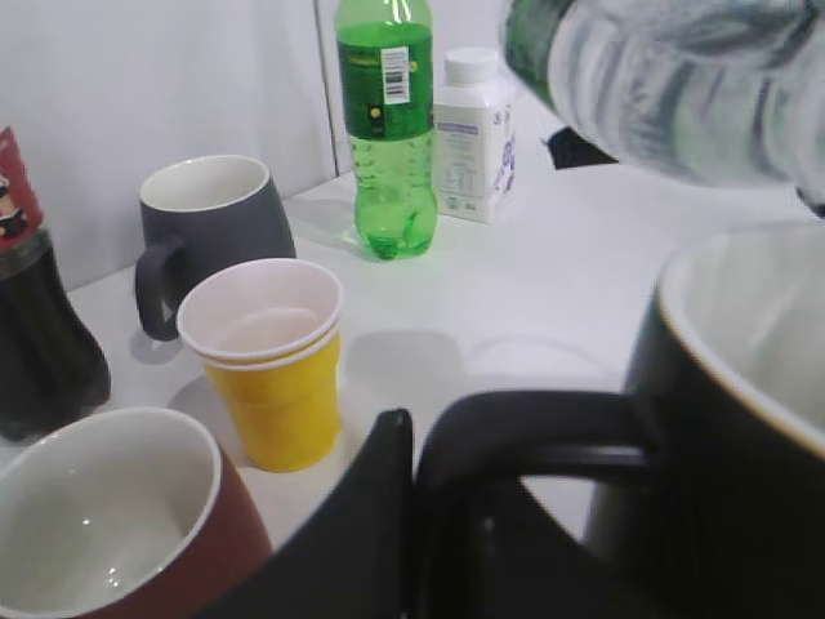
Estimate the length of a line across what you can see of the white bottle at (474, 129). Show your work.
Real span ≈ 13.8 cm
Edges: (474, 48), (474, 221)
Apparent span = 221 − 48 = 173 px
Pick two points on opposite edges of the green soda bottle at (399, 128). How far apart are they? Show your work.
Real span ≈ 6.1 cm
Edges: (347, 130), (433, 128)
Apparent span = √((433 − 347)² + (130 − 128)²) = 86 px
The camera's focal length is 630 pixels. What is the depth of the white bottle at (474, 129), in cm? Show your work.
Depth = focal length × real span / apparent span = 630 × 13.8 / 173 = 50.3 cm
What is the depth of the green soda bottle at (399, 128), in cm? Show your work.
Depth = focal length × real span / apparent span = 630 × 6.1 / 86 = 44.7 cm
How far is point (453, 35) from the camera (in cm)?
63.8
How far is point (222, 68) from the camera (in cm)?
50.0
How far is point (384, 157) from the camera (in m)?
0.44
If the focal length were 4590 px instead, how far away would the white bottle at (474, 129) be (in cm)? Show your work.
Depth = focal length × real span / apparent span = 4590 × 13.8 / 173 = 366.1 cm
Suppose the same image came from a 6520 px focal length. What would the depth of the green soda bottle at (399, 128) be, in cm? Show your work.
Depth = focal length × real span / apparent span = 6520 × 6.1 / 86 = 462.5 cm
